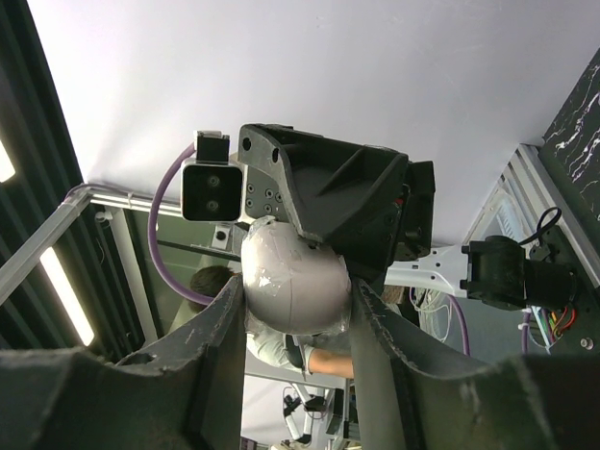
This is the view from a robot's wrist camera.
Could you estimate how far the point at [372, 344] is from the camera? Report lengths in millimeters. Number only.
84

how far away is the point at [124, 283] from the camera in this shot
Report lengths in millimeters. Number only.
3379

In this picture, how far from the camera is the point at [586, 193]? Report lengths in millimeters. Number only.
509

